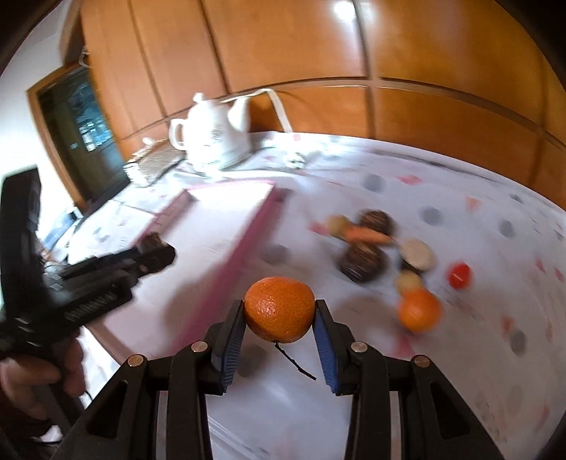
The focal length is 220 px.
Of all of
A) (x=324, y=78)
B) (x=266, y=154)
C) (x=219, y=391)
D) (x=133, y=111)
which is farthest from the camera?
(x=133, y=111)

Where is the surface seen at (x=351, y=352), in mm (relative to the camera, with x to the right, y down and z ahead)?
(28, 40, 73)

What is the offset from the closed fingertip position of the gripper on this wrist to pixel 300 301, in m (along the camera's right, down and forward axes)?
(0.010, -0.010, -0.025)

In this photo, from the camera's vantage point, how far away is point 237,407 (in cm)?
13.6

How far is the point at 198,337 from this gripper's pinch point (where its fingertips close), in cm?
10.0

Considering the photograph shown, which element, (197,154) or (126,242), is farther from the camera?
(197,154)

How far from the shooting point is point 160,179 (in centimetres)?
56.8

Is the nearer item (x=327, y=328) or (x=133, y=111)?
(x=327, y=328)

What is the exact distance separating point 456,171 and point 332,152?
25.9 centimetres

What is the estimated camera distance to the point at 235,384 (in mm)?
150

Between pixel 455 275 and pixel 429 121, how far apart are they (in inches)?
12.25

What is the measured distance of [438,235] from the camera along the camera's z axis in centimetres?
21.6

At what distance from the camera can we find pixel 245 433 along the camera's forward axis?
0.390 feet

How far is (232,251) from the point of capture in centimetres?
22.2

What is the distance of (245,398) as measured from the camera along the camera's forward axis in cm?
14.1

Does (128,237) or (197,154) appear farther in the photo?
(197,154)

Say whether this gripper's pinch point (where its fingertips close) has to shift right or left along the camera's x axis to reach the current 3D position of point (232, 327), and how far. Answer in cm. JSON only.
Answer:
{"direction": "left", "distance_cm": 2.2}

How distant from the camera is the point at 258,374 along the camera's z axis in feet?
0.506

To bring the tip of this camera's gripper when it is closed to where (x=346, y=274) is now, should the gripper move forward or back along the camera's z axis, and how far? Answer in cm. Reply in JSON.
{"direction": "forward", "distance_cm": 7.2}

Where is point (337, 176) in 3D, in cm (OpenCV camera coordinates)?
(9.3, -11.0, 32.2)

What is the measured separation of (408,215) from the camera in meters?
0.250

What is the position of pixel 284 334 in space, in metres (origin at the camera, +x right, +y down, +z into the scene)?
(0.003, 0.043, 0.100)

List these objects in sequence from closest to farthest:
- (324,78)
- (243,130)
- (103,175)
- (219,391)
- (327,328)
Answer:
(219,391)
(327,328)
(324,78)
(243,130)
(103,175)

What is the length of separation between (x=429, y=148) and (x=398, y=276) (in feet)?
1.021

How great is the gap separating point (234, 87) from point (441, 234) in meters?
0.571

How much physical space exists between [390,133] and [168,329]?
19.30 inches

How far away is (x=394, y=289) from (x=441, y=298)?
0.053 metres
